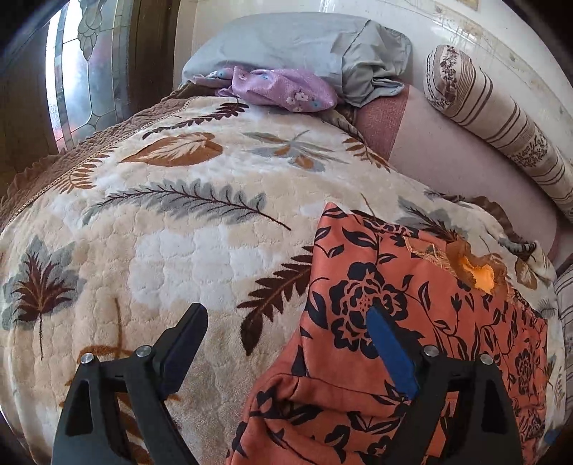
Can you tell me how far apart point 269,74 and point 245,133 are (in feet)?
0.550

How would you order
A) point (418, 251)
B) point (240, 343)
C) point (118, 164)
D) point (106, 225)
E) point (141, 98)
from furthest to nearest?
point (141, 98), point (118, 164), point (418, 251), point (106, 225), point (240, 343)

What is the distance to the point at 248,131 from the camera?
0.344m

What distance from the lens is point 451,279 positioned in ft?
0.610

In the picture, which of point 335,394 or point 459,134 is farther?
point 459,134

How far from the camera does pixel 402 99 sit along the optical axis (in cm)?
35.5

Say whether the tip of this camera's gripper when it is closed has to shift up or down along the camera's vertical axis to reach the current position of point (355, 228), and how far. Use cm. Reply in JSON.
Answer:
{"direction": "up", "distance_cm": 5.2}

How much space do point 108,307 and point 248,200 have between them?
174mm

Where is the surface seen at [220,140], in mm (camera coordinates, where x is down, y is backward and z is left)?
(-169, -311, 104)

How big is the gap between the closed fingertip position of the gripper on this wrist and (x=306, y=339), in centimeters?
2.9

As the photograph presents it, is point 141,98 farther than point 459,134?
Yes

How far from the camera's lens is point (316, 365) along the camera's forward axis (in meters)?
0.121

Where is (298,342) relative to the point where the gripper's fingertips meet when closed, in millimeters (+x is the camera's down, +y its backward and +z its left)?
(28, -3, -8)

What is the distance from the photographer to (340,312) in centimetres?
14.6

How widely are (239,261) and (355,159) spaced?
11.60 inches

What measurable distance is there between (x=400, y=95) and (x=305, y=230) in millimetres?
422

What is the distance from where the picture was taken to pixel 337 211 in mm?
210

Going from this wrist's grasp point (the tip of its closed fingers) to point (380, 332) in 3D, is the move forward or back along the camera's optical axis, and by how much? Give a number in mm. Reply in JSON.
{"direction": "back", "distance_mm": 39}

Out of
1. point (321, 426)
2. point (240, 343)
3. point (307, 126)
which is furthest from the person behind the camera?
point (307, 126)

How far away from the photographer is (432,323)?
0.153 m

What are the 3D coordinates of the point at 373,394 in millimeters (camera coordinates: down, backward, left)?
(99, -114, -59)

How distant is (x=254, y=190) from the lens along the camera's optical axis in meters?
0.242

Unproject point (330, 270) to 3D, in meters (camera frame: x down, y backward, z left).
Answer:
(0.018, -0.164, -0.034)

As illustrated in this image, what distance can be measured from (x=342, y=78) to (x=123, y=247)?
1.607ft

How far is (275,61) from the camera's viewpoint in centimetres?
37.9

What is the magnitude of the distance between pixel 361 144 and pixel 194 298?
1.321ft

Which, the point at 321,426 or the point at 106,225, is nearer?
the point at 321,426
